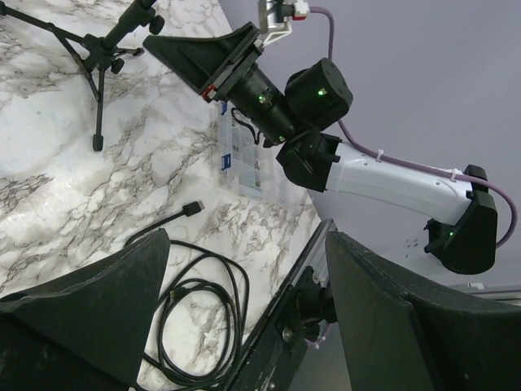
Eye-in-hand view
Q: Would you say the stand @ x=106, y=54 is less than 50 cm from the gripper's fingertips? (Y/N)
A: Y
